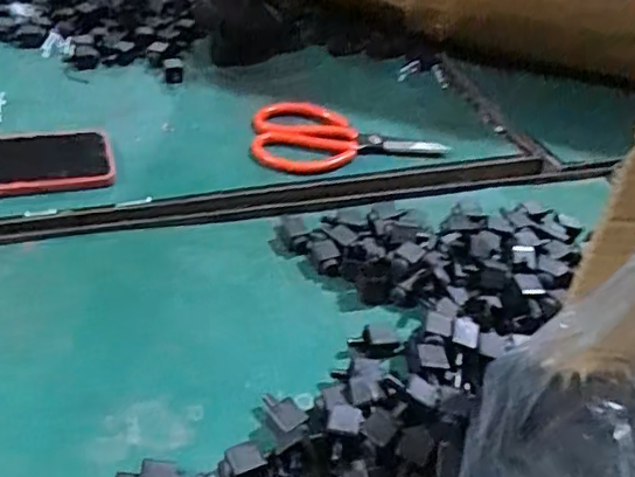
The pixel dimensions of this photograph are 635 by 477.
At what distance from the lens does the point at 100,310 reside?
45.1cm

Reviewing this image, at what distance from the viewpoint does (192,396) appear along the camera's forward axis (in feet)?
1.403

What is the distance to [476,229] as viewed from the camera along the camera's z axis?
52.8 cm

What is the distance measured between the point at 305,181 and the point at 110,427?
0.839 feet

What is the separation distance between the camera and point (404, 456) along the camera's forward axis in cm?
37.3

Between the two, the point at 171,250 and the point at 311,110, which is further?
the point at 311,110

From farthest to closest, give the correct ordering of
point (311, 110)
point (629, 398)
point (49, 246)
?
point (311, 110), point (49, 246), point (629, 398)

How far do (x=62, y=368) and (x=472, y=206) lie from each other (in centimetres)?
32.9

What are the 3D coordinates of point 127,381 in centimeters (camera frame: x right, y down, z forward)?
(-11.9, 9.0, 42.3)

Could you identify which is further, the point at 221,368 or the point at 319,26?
the point at 319,26

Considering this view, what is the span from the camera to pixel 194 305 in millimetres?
474

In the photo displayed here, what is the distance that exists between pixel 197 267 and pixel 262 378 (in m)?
0.101

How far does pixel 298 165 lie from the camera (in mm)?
575

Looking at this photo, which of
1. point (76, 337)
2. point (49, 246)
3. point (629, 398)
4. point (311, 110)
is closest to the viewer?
point (629, 398)

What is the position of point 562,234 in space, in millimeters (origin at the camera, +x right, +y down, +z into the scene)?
(195, -3, 538)

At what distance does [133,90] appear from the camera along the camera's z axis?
2.002ft

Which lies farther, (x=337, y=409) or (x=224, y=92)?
(x=224, y=92)

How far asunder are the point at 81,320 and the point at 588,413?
1.042 ft

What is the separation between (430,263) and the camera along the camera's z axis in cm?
48.5

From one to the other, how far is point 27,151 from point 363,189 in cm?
26.9

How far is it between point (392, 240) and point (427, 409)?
14.9 cm

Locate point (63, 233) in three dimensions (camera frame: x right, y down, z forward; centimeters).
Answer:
(-18.5, -0.4, 49.2)

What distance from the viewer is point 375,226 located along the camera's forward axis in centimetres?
52.1
